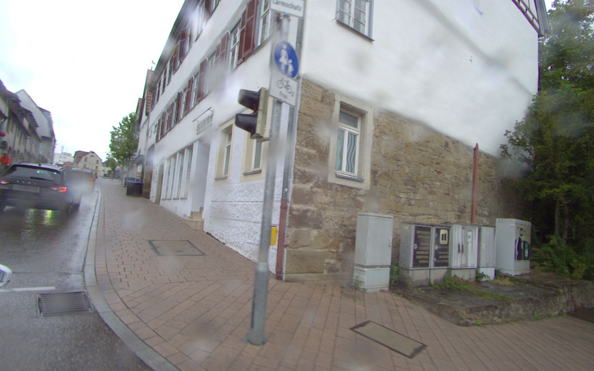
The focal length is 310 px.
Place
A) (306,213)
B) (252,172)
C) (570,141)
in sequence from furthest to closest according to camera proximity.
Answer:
(570,141) > (252,172) > (306,213)

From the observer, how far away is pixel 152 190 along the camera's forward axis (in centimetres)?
1949

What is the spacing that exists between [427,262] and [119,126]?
134 ft

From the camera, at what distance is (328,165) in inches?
241

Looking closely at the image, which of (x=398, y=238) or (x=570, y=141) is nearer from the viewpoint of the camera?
(x=398, y=238)

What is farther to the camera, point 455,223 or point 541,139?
point 541,139

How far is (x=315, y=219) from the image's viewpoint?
5879mm

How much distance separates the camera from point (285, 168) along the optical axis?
559 cm

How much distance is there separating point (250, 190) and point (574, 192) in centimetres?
994

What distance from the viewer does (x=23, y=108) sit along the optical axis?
175 feet

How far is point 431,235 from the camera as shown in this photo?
6820mm

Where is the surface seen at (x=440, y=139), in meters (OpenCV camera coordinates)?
(3.99, -1.47, 8.57)

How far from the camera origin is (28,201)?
812 centimetres

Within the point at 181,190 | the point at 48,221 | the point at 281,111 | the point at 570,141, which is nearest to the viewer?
the point at 281,111

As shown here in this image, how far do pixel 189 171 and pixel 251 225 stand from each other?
6.33 meters

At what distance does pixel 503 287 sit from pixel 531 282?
74 cm

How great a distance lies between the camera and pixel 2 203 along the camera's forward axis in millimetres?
7688

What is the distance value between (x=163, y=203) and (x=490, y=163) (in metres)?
14.7

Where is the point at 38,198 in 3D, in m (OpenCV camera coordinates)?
(-7.04, 0.11, 8.27)

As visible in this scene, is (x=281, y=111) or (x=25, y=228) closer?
(x=281, y=111)

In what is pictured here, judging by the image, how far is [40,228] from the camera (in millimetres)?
7634

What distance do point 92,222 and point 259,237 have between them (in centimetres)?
621

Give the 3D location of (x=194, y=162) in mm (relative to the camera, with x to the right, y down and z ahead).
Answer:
(-3862, -1112, 11394)
